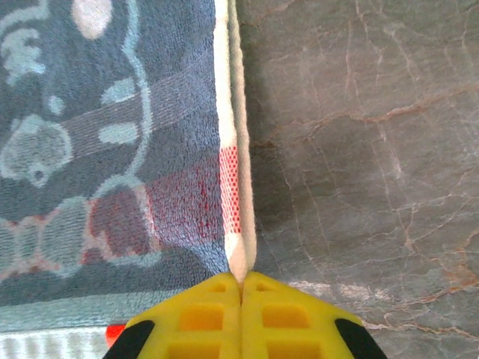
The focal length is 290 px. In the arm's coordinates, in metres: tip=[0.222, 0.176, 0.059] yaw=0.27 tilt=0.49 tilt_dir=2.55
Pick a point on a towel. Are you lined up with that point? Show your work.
Towel: at (127, 194)
Where the gripper would land: (274, 244)
Offset right in the image ≈ -0.068 m
Offset up in the image ≈ 0.022 m
Image right, in the arm's axes = (cos(yaw), sin(yaw)) = (cos(0.27), sin(0.27)) = (0.964, 0.267)
Image up, in the arm's axes = (-sin(yaw), cos(yaw)) = (-0.267, 0.964)
Move = offset right · image right + offset up · image up = -0.068 · (0.964, 0.267) + 0.022 · (-0.267, 0.964) = (-0.071, 0.003) m
New position = tip + move = (0.222, 0.176) + (-0.071, 0.003) = (0.151, 0.179) m
Distance to move = √((-0.071)² + 0.003²) = 0.071 m
Lined up (within 0.02 m)? 0.071 ≥ 0.02, so no
